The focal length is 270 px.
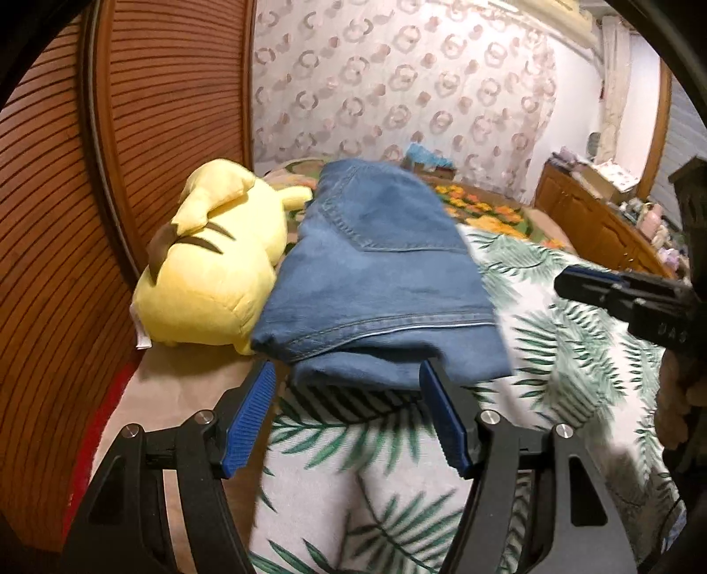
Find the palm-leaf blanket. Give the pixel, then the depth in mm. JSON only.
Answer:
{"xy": [566, 353], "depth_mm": 195}

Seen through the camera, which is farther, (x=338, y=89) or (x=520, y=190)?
(x=520, y=190)

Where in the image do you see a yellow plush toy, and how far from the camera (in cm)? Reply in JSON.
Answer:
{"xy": [212, 274], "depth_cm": 32.6}

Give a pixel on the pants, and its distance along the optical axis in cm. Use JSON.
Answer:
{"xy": [371, 274], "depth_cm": 17.6}

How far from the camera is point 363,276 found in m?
0.17

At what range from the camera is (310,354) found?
0.439ft

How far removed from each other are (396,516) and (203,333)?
322 millimetres

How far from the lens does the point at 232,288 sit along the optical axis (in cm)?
33.9

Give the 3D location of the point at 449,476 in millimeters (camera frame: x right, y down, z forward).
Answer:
(59, 104, 126)

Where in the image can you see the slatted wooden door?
(53, 221)

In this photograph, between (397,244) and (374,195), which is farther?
(374,195)

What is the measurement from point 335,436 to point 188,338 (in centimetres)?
29.5

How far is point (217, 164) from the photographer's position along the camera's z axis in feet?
1.34

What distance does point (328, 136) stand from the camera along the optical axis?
167.1cm

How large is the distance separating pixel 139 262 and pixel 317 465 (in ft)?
1.83

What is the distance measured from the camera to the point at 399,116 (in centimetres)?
153.3

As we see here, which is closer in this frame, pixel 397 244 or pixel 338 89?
pixel 397 244

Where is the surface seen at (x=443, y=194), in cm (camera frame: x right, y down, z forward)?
(42.7, -45.5, 109.9)

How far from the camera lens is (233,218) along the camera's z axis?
16.60 inches

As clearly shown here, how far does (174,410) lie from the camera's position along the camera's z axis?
1.095 feet

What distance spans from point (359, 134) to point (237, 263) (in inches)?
66.53
